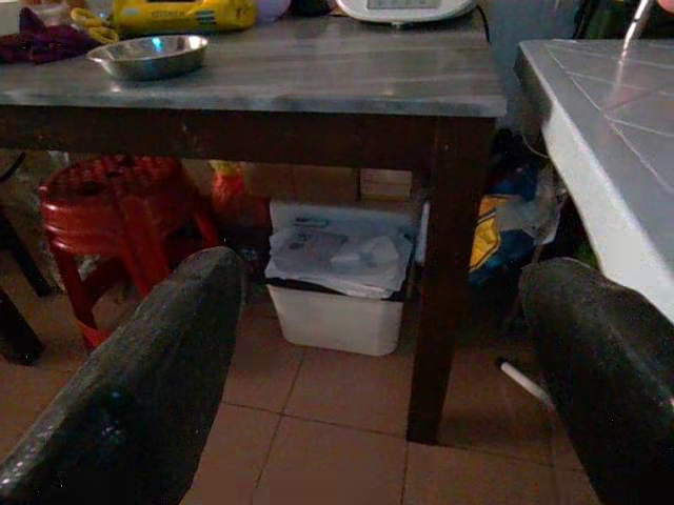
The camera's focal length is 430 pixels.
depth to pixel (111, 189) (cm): 85.5
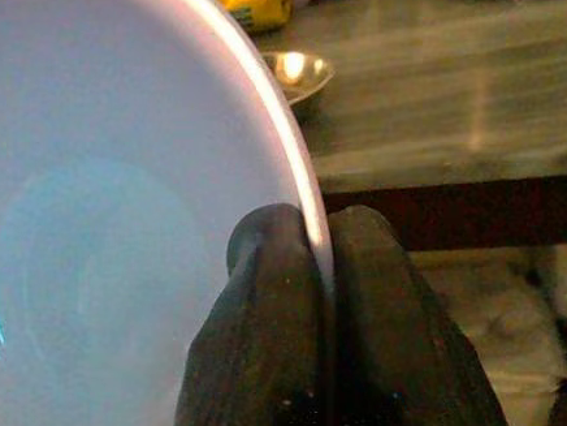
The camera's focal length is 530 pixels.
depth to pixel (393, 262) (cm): 7.5
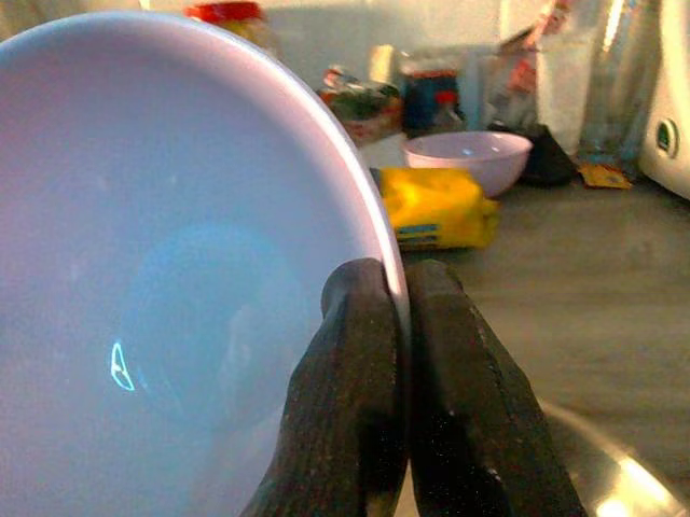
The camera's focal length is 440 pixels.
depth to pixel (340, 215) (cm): 10.3
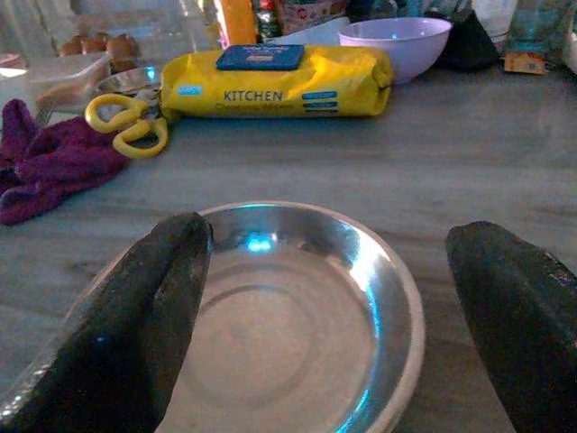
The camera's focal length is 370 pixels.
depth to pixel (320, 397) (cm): 15.4
